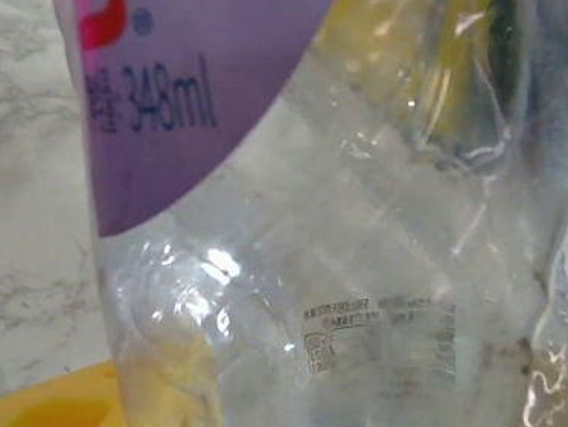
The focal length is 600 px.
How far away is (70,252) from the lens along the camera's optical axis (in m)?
0.363

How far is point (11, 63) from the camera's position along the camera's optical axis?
16.92 inches

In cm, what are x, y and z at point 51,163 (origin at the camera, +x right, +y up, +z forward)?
(-14.6, 3.2, 39.6)

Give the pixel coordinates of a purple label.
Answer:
(220,19)

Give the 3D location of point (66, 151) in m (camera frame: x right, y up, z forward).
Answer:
(-0.142, 0.041, 0.410)

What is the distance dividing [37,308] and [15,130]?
12.8cm

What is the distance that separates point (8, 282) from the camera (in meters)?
0.330

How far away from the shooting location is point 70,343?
0.328 meters

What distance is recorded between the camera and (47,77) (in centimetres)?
44.2

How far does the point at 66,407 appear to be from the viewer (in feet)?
0.255

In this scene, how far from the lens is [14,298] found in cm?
32.7

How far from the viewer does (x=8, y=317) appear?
0.318m

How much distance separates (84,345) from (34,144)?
5.55 inches
